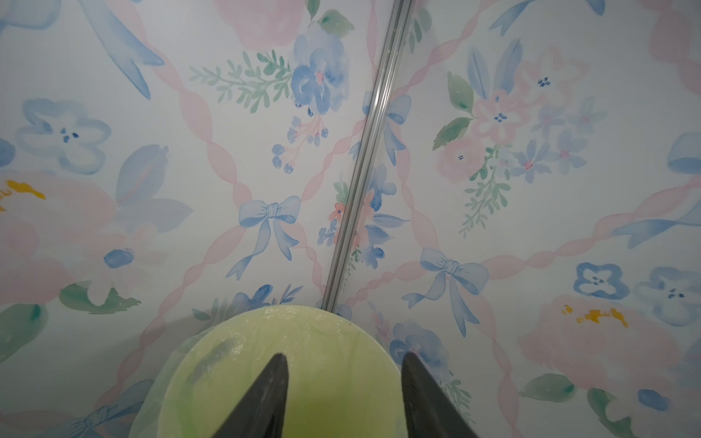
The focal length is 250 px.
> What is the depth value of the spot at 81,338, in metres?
Looks like 0.34 metres.
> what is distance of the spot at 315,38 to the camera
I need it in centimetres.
Approximately 45 centimetres.
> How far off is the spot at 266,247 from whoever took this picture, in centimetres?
The spot at 266,247 sits about 53 centimetres away.
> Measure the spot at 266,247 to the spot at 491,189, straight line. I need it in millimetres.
Straight line: 473 millimetres.
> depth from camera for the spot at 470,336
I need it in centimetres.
Its depth is about 52 centimetres.
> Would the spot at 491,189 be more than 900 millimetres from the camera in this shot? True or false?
false
